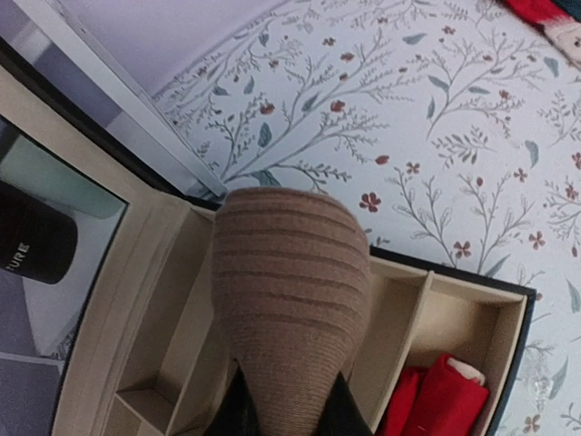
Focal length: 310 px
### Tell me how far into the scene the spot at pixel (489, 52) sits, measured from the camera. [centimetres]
25 cm

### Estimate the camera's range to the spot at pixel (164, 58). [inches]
15 in

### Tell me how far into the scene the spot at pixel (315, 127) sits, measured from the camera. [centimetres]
28 cm

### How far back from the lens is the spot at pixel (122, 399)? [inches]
7 in

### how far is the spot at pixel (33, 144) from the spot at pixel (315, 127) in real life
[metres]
0.23 m

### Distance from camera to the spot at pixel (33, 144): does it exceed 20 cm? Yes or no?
no

